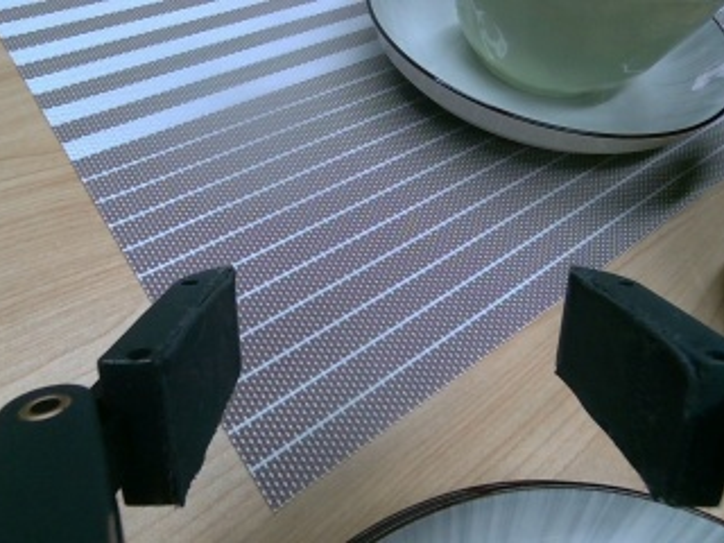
Who's closer to the camera, the spot at pixel [580, 209] or the spot at pixel [333, 308]?

The spot at pixel [333, 308].

how far the mat at [324, 227] from the spot at pixel [406, 207]
Roughly is fine.

About 35 mm.

Find the depth of the mat at [324, 227]. Roughly is fine.

About 189 mm.

